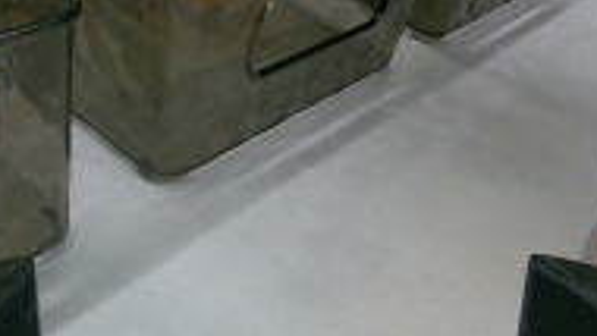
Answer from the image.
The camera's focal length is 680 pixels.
<question>what is distance of the point at (472, 268) to the camera
In mm, please. No need to be exact.</question>
<answer>It's about 237 mm away.</answer>
<question>Range to the point at (510, 271) in mm? No need to be exact.</question>
<answer>Approximately 240 mm.</answer>
<question>What distance separates the point at (454, 136) from the camera in mm? No need to be exact.</question>
<answer>Looks like 300 mm.</answer>
<question>I need to know which is nearer the camera, the point at (394, 51) or the point at (177, 321).</question>
<answer>The point at (177, 321) is in front.</answer>
<question>Give me the depth of the point at (127, 102). In mm, please. No need to be exact.</question>
<answer>Roughly 224 mm.</answer>
<question>Estimate how far the point at (268, 89) lies from the point at (472, 268) in the physical scene. In mm, please. No need to be exact.</question>
<answer>Somewhere around 95 mm.</answer>
<question>how far between the point at (127, 102) and the point at (454, 136)
In mm, please. No need to be exact.</question>
<answer>About 143 mm apart.</answer>
